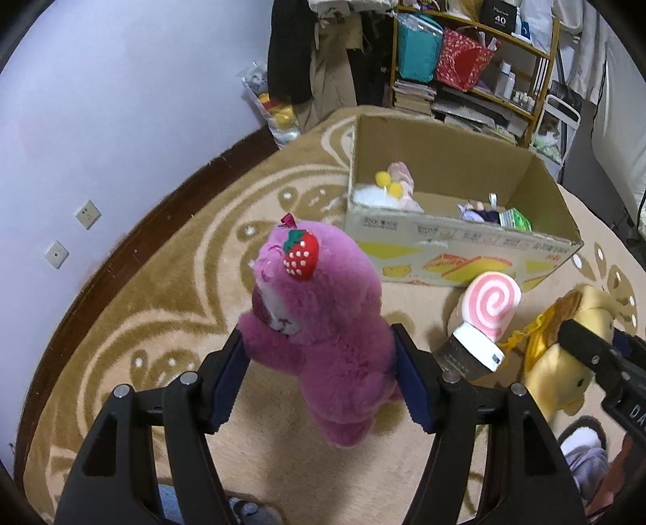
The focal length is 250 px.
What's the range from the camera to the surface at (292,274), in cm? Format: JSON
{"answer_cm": 8.8}

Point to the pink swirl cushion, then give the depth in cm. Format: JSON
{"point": [491, 303], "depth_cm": 18.1}

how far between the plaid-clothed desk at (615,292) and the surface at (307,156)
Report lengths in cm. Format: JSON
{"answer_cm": null}

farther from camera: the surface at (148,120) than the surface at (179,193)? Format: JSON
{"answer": false}

